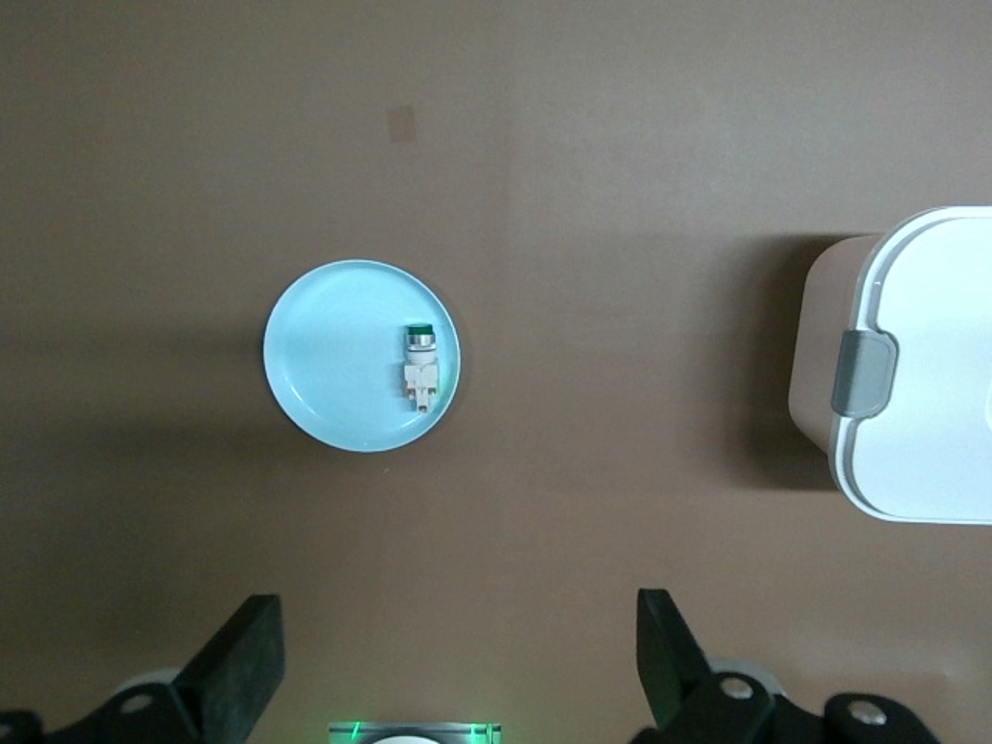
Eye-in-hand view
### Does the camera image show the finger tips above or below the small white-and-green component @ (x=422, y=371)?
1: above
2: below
2

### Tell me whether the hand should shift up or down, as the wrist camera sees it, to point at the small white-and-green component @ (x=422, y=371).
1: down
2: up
2

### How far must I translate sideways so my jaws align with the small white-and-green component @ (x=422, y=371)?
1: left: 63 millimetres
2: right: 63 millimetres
1

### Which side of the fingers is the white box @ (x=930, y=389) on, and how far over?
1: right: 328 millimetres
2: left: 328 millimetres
1

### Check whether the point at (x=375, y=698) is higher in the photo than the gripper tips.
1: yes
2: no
2

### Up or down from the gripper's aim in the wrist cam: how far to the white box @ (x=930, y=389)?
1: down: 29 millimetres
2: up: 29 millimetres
2

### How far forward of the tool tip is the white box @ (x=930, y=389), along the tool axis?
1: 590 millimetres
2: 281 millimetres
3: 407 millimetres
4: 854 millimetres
2

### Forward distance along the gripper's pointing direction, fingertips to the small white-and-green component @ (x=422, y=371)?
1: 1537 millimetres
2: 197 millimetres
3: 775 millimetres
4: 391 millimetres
4

